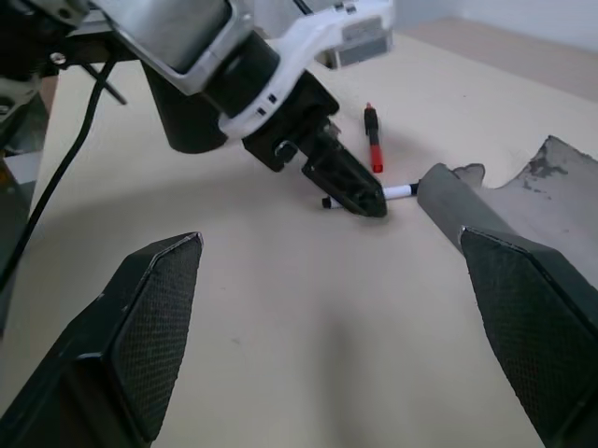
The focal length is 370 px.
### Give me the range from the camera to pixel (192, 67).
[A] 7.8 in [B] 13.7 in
A

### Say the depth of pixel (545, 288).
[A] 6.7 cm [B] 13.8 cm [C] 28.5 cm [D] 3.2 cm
A

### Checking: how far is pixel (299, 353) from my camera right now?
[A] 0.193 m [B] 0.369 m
A

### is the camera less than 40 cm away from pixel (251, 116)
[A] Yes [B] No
A

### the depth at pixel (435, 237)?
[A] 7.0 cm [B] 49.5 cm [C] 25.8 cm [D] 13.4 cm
C

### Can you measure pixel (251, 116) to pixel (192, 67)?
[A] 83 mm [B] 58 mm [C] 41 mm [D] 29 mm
C

